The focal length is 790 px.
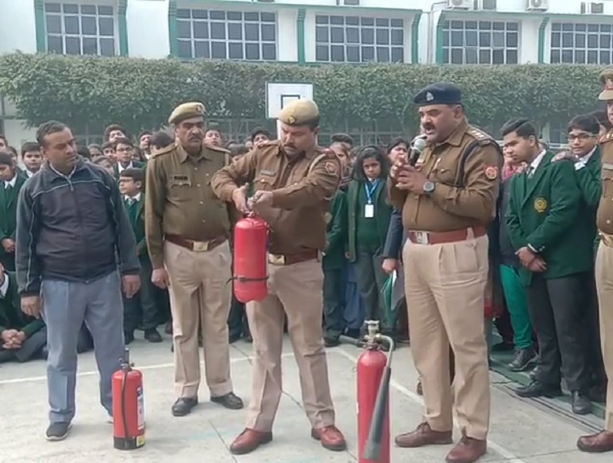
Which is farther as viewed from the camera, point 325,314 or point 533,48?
point 533,48

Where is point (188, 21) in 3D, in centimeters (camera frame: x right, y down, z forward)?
(-404, -718, 2688)

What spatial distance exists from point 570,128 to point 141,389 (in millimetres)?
3319

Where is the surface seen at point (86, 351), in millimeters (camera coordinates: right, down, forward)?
(-2005, 1095, 7156)

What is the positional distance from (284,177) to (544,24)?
29.4 m

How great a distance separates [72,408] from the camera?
4992 millimetres

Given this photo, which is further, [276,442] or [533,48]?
[533,48]

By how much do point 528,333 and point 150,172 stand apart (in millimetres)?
3243

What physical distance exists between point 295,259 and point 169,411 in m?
1.64

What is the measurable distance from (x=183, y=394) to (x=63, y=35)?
2246cm

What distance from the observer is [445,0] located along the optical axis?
29.7 metres

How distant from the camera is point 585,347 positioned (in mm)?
5273

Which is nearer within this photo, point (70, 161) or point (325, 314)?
point (70, 161)

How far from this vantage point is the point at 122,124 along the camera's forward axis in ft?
76.2

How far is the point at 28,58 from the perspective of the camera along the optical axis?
21656 millimetres

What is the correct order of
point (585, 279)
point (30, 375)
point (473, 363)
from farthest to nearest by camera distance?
point (30, 375) → point (585, 279) → point (473, 363)

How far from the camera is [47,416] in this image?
5.34 m

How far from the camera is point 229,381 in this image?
555 centimetres

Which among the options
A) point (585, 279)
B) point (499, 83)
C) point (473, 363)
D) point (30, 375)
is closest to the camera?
point (473, 363)

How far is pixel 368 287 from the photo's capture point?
23.7 feet

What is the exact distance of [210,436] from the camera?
16.0ft

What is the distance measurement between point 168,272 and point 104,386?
86 cm

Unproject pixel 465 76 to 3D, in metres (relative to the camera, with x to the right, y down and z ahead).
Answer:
(5.39, -5.27, 26.66)
